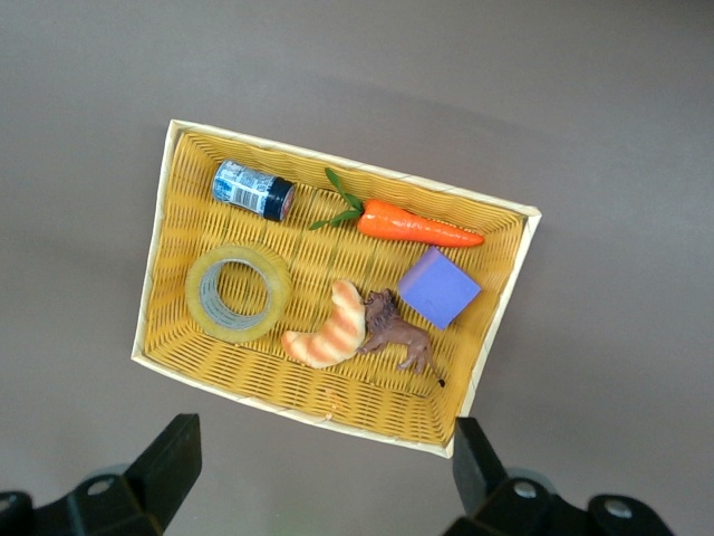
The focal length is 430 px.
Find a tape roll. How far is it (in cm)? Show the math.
Pixel: (216, 318)
Opposite edges: (238, 246), (238, 342)
Size in pixels = 342 - 246 = 96 px
Actual size ≈ 11.0 cm
Distance from the camera = focal length × actual size / size in pixels = 430 × 11.0 / 96 = 49.3 cm
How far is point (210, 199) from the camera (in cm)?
51.1
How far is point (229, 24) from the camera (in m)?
0.483
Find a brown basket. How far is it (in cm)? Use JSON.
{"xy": [360, 396], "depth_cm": 52.1}
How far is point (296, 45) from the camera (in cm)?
48.2
